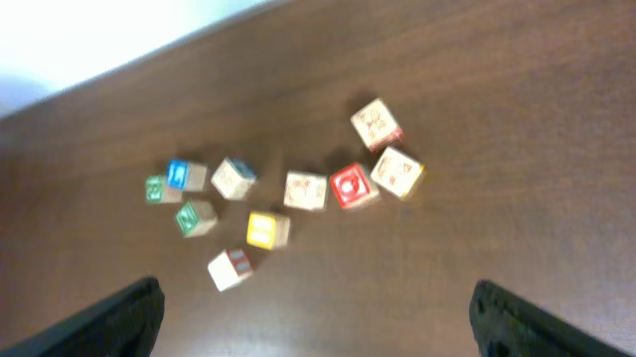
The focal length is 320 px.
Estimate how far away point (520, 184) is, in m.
0.252
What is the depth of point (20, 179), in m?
0.591
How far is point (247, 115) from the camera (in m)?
0.372
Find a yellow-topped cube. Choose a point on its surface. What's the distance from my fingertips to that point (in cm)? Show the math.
Where the fingertips would meet: pixel (314, 295), depth ≈ 9.5 cm
Yellow-topped cube: pixel (268, 226), depth ≈ 31.4 cm
Ahead = object depth - fingertip depth = 31.4 - 9.5 = 21.9 cm
Right of the fingertips ≈ -4.5 cm
Down from the fingertips ≈ 1.3 cm
Straight-line distance = √(ahead² + right² + down²) = √(21.9² + (-4.5)² + 1.3²) = 22.4 cm
